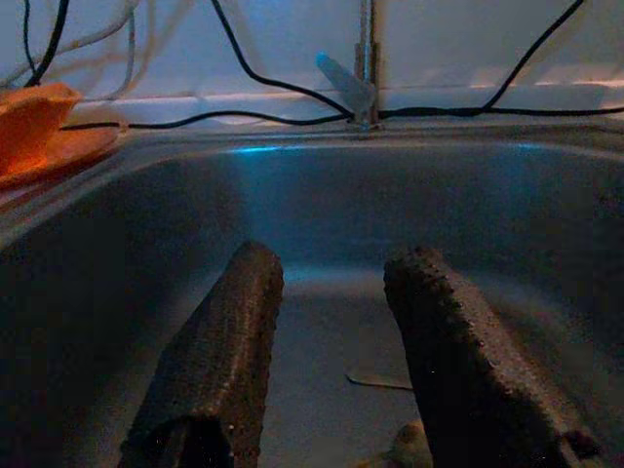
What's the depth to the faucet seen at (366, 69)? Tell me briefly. Depth: 41.0 cm.
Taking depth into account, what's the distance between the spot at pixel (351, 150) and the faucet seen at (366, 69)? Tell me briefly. It's about 8.9 cm.
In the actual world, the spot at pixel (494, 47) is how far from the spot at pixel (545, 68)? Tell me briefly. About 6.4 cm apart.
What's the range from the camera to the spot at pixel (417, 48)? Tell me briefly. It's roughly 44.6 cm from the lens.
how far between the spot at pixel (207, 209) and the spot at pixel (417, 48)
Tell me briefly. 30.0 cm
